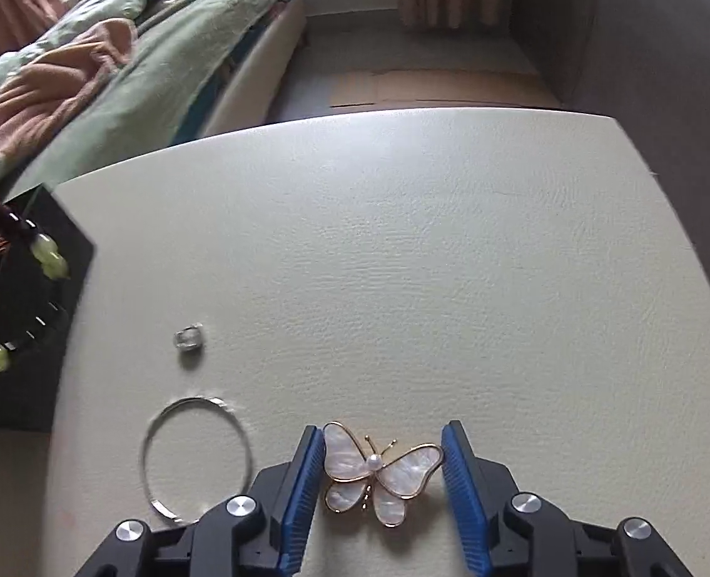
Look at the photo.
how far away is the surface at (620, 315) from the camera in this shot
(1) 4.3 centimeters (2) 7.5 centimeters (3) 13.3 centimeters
(3)

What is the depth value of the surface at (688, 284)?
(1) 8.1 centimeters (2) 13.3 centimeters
(2)

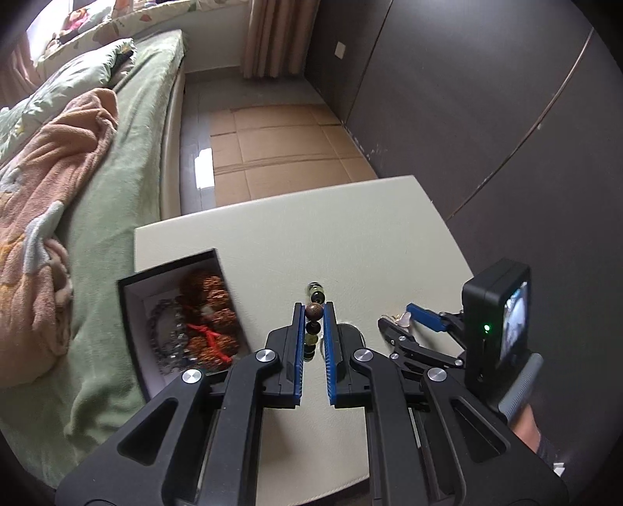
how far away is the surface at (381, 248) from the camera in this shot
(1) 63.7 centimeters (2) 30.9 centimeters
(2)

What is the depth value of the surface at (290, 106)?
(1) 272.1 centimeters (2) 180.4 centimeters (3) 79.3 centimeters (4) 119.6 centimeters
(4)

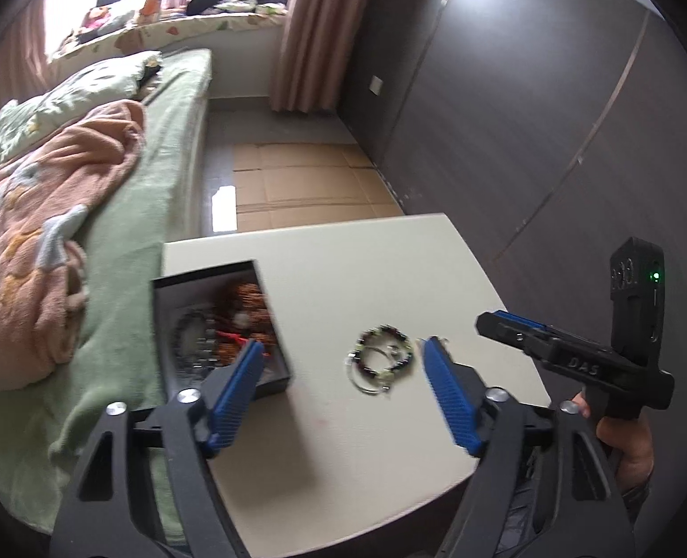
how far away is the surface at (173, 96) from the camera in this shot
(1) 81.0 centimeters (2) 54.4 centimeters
(2)

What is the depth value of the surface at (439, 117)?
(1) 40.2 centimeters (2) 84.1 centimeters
(2)

